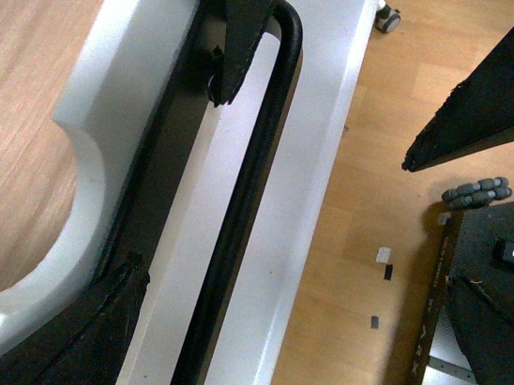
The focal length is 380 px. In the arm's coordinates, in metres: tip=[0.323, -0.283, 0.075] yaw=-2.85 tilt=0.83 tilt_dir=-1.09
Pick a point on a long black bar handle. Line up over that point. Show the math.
Long black bar handle: pixel (236, 226)
Going straight down, the gripper lands at: (322, 290)
Error right in the picture ≈ -0.015 m
Error up in the picture ≈ 0.010 m
Picture right, in the arm's axes = (cos(yaw), sin(yaw)) = (cos(-2.85), sin(-2.85)) = (-0.958, -0.287)
Picture up, in the arm's axes = (-sin(yaw), cos(yaw)) = (0.287, -0.958)
Move = error right × picture right + error up × picture up = -0.015 × (-0.958, -0.287) + 0.010 × (0.287, -0.958) = (0.017, -0.005) m
Goal = tip + move = (0.323, -0.283) + (0.017, -0.005) = (0.340, -0.288) m
Distance to move = √(0.017² + (-0.005)²) = 0.018 m
Lined up already (within 0.02 m)? 0.018 < 0.02, so yes
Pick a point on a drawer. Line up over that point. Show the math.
Drawer: pixel (288, 187)
Going straight down, the gripper lands at: (322, 290)
Error right in the picture ≈ -0.015 m
Error up in the picture ≈ 0.067 m
Picture right, in the arm's axes = (cos(yaw), sin(yaw)) = (cos(-2.85), sin(-2.85)) = (-0.958, -0.287)
Picture up, in the arm's axes = (-sin(yaw), cos(yaw)) = (0.287, -0.958)
Move = error right × picture right + error up × picture up = -0.015 × (-0.958, -0.287) + 0.067 × (0.287, -0.958) = (0.034, -0.060) m
Goal = tip + move = (0.323, -0.283) + (0.034, -0.060) = (0.357, -0.343) m
Distance to move = √(0.034² + (-0.060)²) = 0.069 m
Lined up already (within 0.02 m)? 0.069 ≥ 0.02, so no
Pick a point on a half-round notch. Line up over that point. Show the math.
Half-round notch: pixel (87, 178)
Going straight down, the gripper lands at: (322, 290)
Error right in the picture ≈ -0.046 m
Error up in the picture ≈ 0.018 m
Picture right, in the arm's axes = (cos(yaw), sin(yaw)) = (cos(-2.85), sin(-2.85)) = (-0.958, -0.287)
Picture up, in the arm's axes = (-sin(yaw), cos(yaw)) = (0.287, -0.958)
Move = error right × picture right + error up × picture up = -0.046 × (-0.958, -0.287) + 0.018 × (0.287, -0.958) = (0.049, -0.004) m
Goal = tip + move = (0.323, -0.283) + (0.049, -0.004) = (0.372, -0.287) m
Distance to move = √(0.049² + (-0.004)²) = 0.049 m
Lined up already (within 0.02 m)? 0.049 ≥ 0.02, so no
